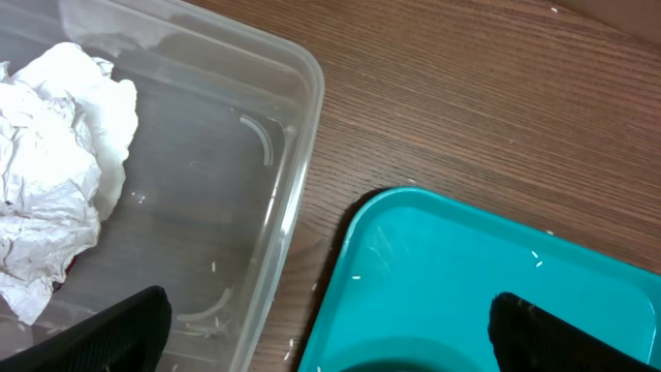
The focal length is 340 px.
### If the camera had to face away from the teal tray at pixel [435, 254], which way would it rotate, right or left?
left

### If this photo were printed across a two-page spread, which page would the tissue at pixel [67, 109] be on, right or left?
left

